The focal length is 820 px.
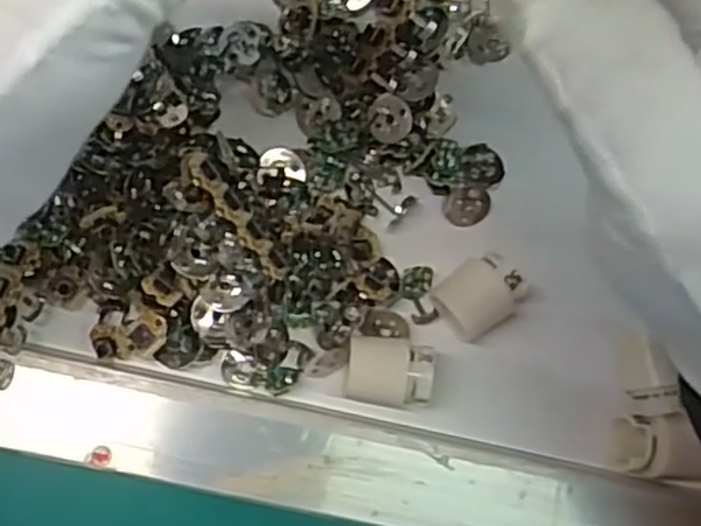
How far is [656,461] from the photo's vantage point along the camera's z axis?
263mm

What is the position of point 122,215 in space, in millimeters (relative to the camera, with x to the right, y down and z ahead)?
(-69, -14, 241)

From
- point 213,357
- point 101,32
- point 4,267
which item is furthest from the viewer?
point 213,357

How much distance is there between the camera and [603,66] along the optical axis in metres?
0.14

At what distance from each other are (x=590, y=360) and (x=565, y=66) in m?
0.15

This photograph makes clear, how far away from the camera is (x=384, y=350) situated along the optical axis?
0.26 metres

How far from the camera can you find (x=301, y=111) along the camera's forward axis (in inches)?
10.77

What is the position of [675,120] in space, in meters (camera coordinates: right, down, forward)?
(0.053, -0.024, 0.142)

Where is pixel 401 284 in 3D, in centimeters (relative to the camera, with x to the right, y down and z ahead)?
(1.5, 0.7, 26.9)

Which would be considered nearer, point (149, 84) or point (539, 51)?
point (539, 51)

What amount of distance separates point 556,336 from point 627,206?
0.14 metres

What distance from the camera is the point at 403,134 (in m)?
0.27

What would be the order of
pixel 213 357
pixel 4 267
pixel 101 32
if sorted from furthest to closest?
pixel 213 357 > pixel 4 267 > pixel 101 32

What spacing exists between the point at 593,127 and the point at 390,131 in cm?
12.7

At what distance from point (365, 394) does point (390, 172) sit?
73 millimetres

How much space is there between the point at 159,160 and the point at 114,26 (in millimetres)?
116

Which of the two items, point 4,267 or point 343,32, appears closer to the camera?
point 4,267

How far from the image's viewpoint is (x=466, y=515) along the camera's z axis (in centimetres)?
25.2

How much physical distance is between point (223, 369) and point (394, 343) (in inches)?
2.15

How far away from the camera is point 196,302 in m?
0.25

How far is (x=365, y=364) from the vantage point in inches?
10.06

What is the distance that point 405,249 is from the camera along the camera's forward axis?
27.8 cm

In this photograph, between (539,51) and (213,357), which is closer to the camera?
(539,51)
